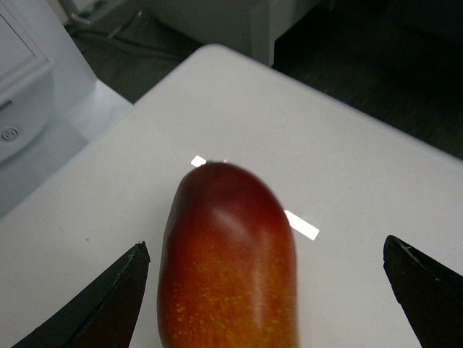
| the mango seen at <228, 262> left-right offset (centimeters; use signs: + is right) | -1.3 |
